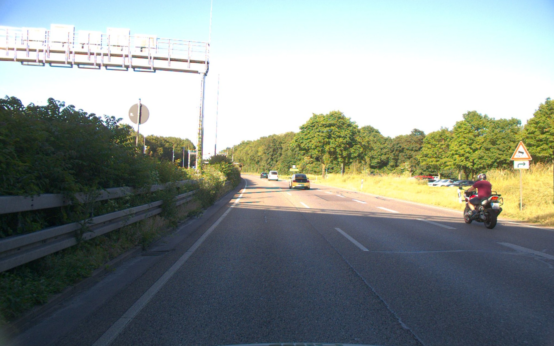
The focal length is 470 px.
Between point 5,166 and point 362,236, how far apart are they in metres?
8.07

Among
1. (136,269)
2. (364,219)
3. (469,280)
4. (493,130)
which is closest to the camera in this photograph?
(469,280)

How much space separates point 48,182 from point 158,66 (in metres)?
24.6

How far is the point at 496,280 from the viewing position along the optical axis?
22.3ft

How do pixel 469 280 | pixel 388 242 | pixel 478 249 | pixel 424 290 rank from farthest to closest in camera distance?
1. pixel 388 242
2. pixel 478 249
3. pixel 469 280
4. pixel 424 290

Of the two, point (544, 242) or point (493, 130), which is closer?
point (544, 242)

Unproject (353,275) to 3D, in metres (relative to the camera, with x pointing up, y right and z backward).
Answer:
(-1.49, 1.07, -6.93)

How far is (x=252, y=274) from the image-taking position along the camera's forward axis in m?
6.84

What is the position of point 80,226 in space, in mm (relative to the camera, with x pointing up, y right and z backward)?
(-775, -2908, -6720)

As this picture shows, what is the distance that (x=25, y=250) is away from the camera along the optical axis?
5187 millimetres

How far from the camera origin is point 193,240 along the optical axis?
34.1ft

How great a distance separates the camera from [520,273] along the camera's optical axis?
7.42 m

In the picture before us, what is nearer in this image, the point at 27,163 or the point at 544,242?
the point at 27,163

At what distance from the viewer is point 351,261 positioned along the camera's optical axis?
320 inches

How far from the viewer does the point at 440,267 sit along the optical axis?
7.70 meters

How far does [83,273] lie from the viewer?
20.4ft

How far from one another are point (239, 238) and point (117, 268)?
3648 mm

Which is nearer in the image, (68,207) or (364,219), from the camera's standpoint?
(68,207)

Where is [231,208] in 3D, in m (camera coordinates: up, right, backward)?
(-1.52, -2.10, -19.67)

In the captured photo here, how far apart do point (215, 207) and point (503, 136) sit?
63.9 m

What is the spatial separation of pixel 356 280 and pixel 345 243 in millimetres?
3517

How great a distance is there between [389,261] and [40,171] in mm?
5634

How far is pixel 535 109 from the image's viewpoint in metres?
58.0
